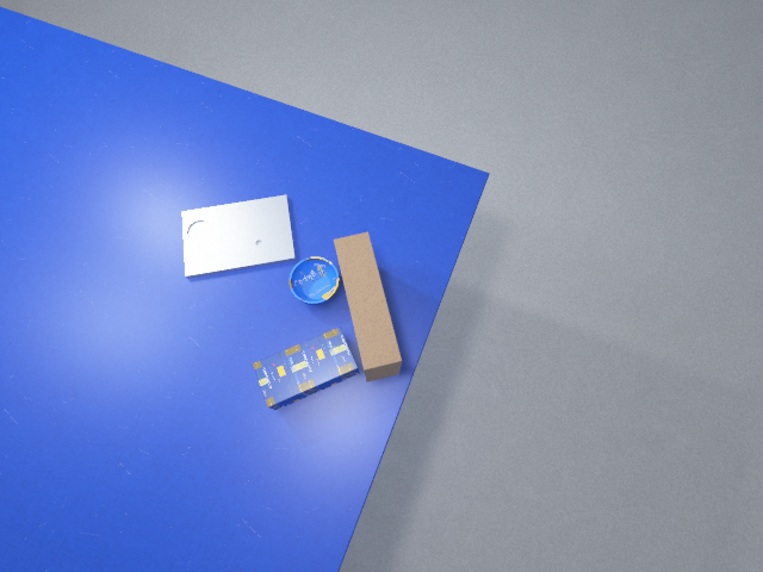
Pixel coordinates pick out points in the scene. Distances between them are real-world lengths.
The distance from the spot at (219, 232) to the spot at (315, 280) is 7.4 inches.
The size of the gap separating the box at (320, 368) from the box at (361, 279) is 0.3 inches.
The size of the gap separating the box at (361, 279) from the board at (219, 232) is 3.1 inches.
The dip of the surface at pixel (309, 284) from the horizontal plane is 2 deg.
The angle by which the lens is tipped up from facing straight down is 19 deg.
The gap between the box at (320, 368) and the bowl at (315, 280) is 2.1 inches.
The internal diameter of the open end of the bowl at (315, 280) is 2.9 inches.
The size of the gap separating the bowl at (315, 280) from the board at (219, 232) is 1.0 inches.
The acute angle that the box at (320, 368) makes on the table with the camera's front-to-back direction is 66 deg.
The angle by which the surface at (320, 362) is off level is 0 deg.
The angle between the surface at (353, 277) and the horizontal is 0 deg.
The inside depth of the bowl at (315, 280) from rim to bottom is 1.2 inches.
